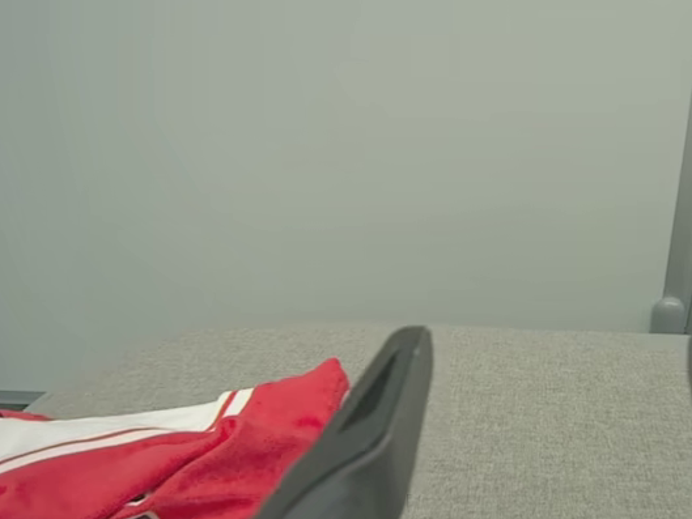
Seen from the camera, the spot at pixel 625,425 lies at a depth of 0.291 meters.
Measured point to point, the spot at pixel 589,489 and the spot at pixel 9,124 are 0.737 meters apart.
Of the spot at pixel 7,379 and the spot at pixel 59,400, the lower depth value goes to the spot at pixel 59,400.
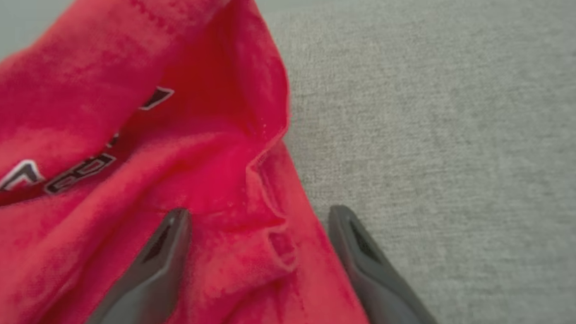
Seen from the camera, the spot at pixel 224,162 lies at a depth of 0.113 meters.
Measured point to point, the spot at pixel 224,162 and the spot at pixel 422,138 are 0.062 meters apart.
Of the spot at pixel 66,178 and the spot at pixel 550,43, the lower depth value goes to the spot at pixel 66,178.
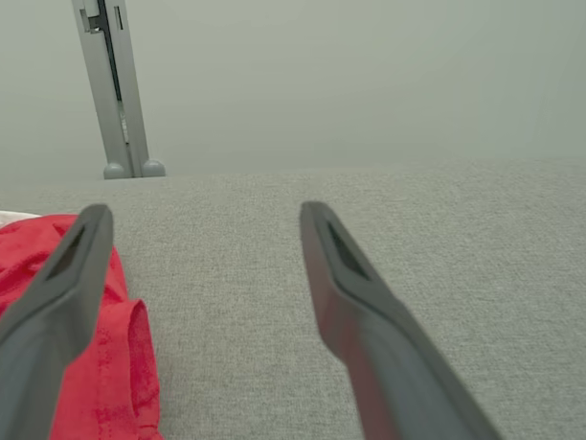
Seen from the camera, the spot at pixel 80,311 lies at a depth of 0.080 meters.
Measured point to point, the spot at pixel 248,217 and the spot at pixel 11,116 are 0.568 meters apart.
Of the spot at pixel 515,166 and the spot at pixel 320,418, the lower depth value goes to the spot at pixel 320,418.
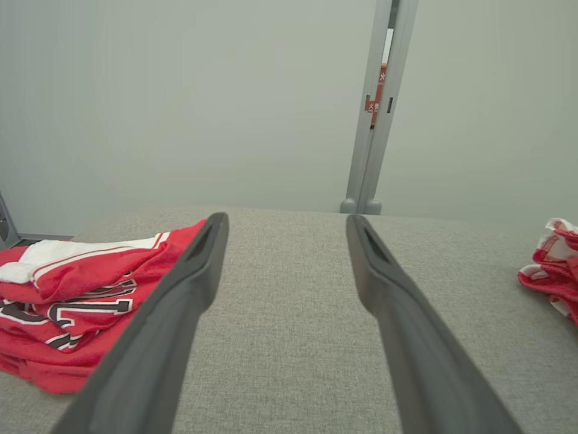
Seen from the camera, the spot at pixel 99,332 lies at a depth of 0.217 meters.
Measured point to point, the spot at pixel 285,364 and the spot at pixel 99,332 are 0.144 meters apart.
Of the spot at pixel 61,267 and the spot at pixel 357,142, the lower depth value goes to the spot at pixel 61,267.
